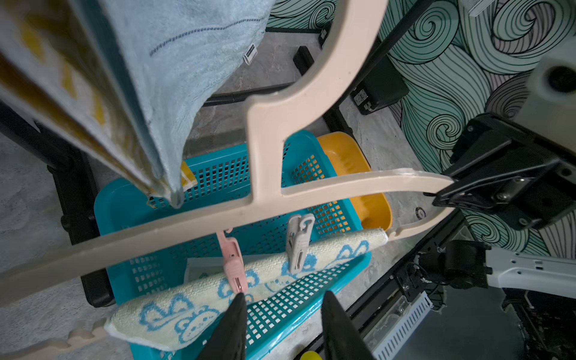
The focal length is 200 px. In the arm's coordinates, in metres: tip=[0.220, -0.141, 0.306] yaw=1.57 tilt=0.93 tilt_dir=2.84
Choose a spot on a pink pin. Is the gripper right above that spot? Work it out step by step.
Pink pin: pixel (232, 262)
Where the gripper would land: (221, 281)
Error right in the image ~ -0.015 m (measured parallel to the ground, though from here the point appears right of the landing spot)
Error up in the image ~ 0.018 m
Image right, in the arm's axes = (cos(yaw), sin(yaw)) = (cos(1.57), sin(1.57)) = (0.001, 1.000)
Image up, in the arm's axes = (-sin(yaw), cos(yaw)) = (-1.000, 0.001)
Move = error right * image right + error up * image up = -0.015 * (0.001, 1.000) + 0.018 * (-1.000, 0.001) = (-0.018, -0.015) m
New position = tip + move = (0.220, -0.141) + (-0.018, -0.015) = (0.202, -0.156) m
Length of the move = sqrt((-0.018)**2 + (-0.015)**2) = 0.023 m
Lined up (within 0.02 m)? 0.023 >= 0.02, so no
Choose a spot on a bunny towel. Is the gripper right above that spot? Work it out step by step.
Bunny towel: pixel (174, 311)
Where the gripper would land: (221, 281)
Error right in the image ~ -0.054 m
Error up in the image ~ -0.018 m
Image right, in the arm's axes = (cos(yaw), sin(yaw)) = (cos(1.57), sin(1.57)) = (0.001, 1.000)
Image up, in the arm's axes = (-sin(yaw), cos(yaw)) = (-1.000, 0.001)
Move = error right * image right + error up * image up = -0.054 * (0.001, 1.000) + (-0.018) * (-1.000, 0.001) = (0.018, -0.054) m
New position = tip + move = (0.220, -0.141) + (0.018, -0.054) = (0.238, -0.195) m
Length of the move = sqrt(0.018**2 + (-0.054)**2) = 0.057 m
Lined up (within 0.02 m)? 0.057 >= 0.02, so no
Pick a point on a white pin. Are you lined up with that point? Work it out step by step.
White pin: pixel (297, 243)
Where the gripper would land: (221, 281)
Error right in the image ~ 0.036 m
Error up in the image ~ 0.032 m
Image right, in the arm's axes = (cos(yaw), sin(yaw)) = (cos(1.57), sin(1.57)) = (0.001, 1.000)
Image up, in the arm's axes = (-sin(yaw), cos(yaw)) = (-1.000, 0.001)
Move = error right * image right + error up * image up = 0.036 * (0.001, 1.000) + 0.032 * (-1.000, 0.001) = (-0.032, 0.036) m
New position = tip + move = (0.220, -0.141) + (-0.032, 0.036) = (0.188, -0.105) m
Length of the move = sqrt((-0.032)**2 + 0.036**2) = 0.048 m
Lined up (within 0.02 m)? 0.048 >= 0.02, so no
